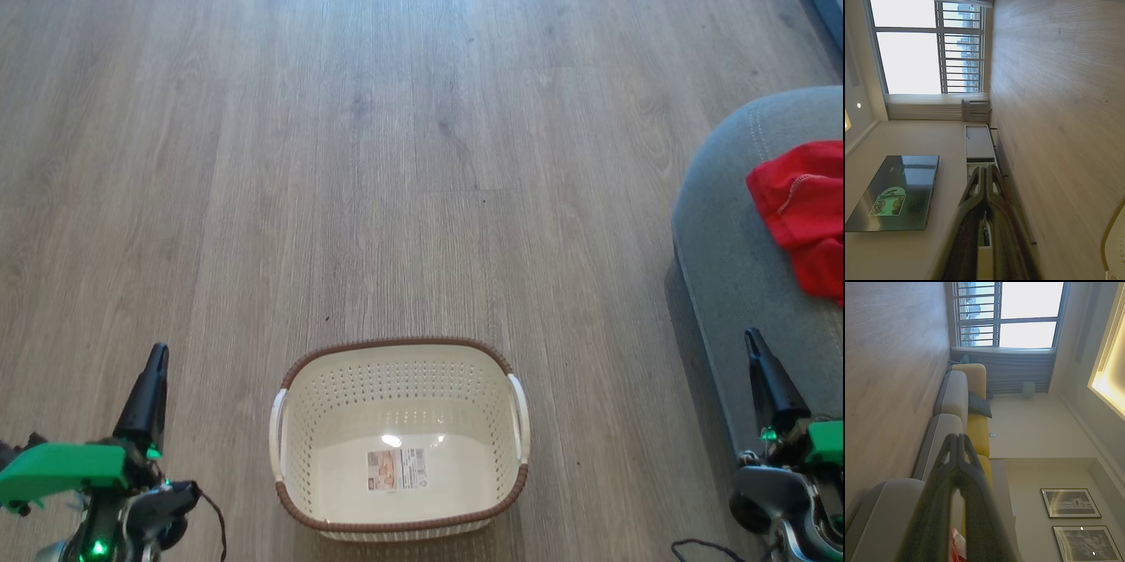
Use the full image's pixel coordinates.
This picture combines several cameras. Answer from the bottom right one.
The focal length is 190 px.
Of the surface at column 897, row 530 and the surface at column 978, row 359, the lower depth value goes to the surface at column 897, row 530.
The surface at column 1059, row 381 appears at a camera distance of 4.7 metres.
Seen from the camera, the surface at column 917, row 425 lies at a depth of 1.6 metres.
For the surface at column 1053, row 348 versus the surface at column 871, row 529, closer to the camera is the surface at column 871, row 529.
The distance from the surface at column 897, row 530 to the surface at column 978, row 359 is 3.8 metres.
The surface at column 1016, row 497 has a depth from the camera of 3.0 metres.
